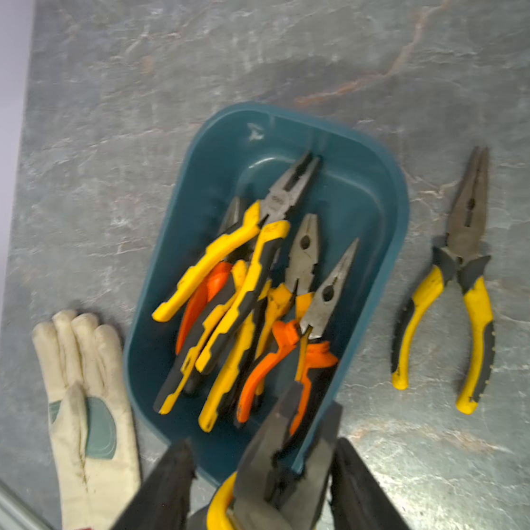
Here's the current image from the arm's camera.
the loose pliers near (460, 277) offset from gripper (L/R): right 5.3 inches
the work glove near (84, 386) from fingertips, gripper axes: left 8.0 inches / down 7.3 inches / forward 8.6 inches
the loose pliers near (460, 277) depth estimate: 8.4 inches
